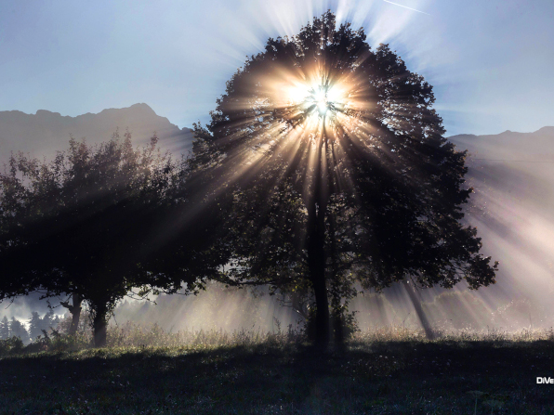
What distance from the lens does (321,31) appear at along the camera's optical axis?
65.2 ft

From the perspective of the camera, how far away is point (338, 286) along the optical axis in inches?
877

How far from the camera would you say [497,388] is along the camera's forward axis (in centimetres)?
918

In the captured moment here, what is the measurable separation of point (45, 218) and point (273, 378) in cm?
1247

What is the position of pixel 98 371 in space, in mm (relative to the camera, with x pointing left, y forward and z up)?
(4853, 11187, -4487)

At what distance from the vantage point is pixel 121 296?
19670 millimetres

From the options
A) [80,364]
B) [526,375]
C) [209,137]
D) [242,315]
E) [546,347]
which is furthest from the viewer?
[242,315]

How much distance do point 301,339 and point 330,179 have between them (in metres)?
7.34

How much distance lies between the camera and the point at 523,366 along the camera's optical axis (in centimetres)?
1172

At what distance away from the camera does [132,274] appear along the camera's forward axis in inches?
722

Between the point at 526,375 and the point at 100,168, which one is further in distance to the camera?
the point at 100,168

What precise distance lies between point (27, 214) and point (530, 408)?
60.7 ft

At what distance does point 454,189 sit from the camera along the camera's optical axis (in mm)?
18795

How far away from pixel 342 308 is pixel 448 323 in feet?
149

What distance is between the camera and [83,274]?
17.1 meters

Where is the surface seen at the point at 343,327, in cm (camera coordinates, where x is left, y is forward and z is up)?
(-384, 2553, -703)

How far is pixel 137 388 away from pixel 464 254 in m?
14.7

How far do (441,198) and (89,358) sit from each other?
1501cm

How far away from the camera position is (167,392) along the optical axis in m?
8.86

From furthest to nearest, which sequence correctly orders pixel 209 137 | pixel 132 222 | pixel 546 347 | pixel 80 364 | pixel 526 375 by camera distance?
pixel 209 137, pixel 132 222, pixel 546 347, pixel 80 364, pixel 526 375

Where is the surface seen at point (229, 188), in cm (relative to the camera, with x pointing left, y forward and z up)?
(230, 2014, 93)

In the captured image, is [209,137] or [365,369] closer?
[365,369]
